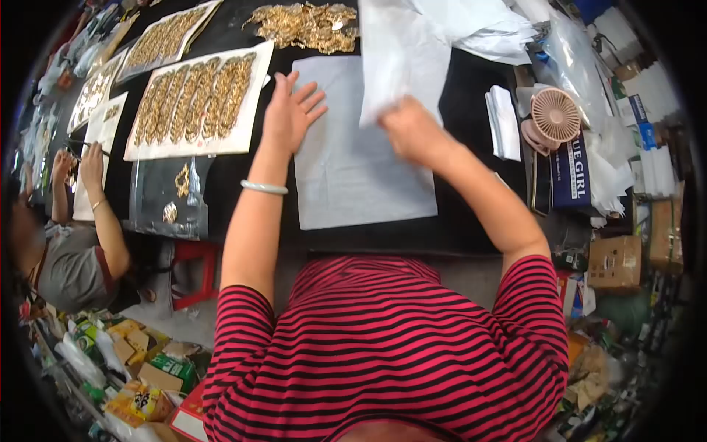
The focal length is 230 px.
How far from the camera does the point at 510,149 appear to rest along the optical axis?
398 millimetres

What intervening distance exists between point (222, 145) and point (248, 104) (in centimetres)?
9.5

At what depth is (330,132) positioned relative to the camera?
38.8 cm

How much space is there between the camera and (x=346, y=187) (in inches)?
15.31

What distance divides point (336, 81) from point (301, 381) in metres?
0.488

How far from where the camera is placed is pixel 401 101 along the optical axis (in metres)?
0.252

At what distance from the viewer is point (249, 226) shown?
293 mm

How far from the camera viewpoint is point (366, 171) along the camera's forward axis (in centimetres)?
39.3

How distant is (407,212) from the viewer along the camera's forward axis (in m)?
0.400

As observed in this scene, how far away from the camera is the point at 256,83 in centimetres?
36.3

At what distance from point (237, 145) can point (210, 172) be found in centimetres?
7.7

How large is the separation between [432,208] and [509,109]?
1.031 feet

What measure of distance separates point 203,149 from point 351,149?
0.978 feet

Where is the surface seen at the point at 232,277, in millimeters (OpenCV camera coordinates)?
(-171, 80, 286)

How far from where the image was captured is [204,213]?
1.199ft

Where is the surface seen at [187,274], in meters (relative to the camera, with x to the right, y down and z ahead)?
(-0.911, 0.289, 0.986)

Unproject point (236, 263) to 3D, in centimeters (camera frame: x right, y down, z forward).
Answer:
(-16.5, 5.9, 28.8)

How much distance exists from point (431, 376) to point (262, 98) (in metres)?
0.493
